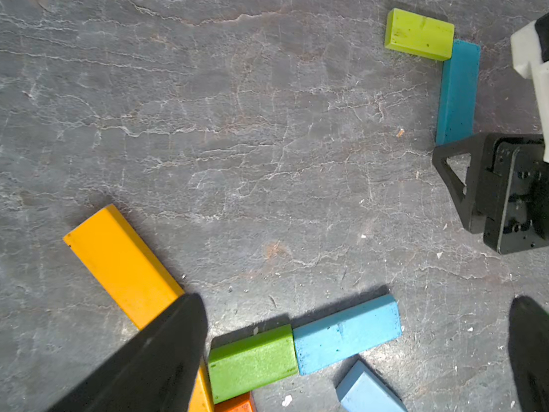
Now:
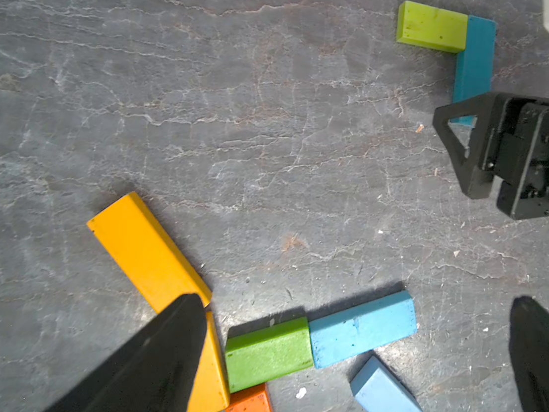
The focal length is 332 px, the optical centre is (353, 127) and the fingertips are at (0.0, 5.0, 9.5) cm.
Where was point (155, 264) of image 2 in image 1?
[135, 276]
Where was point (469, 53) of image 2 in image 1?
[455, 64]
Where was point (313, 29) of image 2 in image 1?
[291, 37]
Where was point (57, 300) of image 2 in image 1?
[34, 317]
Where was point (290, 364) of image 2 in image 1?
[274, 372]
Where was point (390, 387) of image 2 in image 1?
[376, 391]
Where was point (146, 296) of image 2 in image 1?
[126, 310]
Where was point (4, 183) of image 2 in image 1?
out of view
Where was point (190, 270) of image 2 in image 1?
[170, 282]
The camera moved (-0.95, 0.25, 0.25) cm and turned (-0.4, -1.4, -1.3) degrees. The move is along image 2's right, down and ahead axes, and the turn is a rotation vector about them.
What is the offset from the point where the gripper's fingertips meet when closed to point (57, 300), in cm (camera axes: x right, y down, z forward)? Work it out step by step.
In image 1: (34, 317)
Lens distortion: small
Without the rotation = (34, 317) rotated by (0.4, 1.4, 1.3) degrees = (46, 303)
Parallax in x = 46 − 57 = -11 px
Pixels from centre = 46 − 353 = -307 px
Depth = (focal length × move right − pixels from centre × move ahead) / parallax = (332 × (-0.95) − (-307) × 0.25) / (-11) = (-315.4 − (-76.75)) / (-11) = -238.65 / (-11) = 21.7 cm
Right of the camera ≈ -19.4 cm
Down from the camera ≈ 10.6 cm
From the fingertips = (right, down, depth) − fingertips = (-19.4, 10.6, 21.7) − (0.0, 5.0, 9.5) = (-19.4, 5.6, 12.2) cm
Is that point where the fingertips would close? no
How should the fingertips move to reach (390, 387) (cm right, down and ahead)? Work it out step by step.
In image 1: (376, 391)
Lens distortion: small
Without the rotation = (376, 391) rotated by (0.4, 1.4, 1.3) degrees = (378, 388)
Parallax in x = 378 − 390 = -12 px
Pixels from centre = 378 − 353 = 25 px
Depth = (focal length × move right − pixels from centre × move ahead) / parallax = (332 × (-0.95) − 25 × 0.25) / (-12) = (-315.4 − 6.25) / (-12) = -321.65 / (-12) = 26.8 cm
Right of the camera ≈ 3.0 cm
Down from the camera ≈ 19.7 cm
From the fingertips = (right, down, depth) − fingertips = (3.0, 19.7, 26.8) − (0.0, 5.0, 9.5) = (3.0, 14.7, 17.3) cm
Is that point where the fingertips would close? no
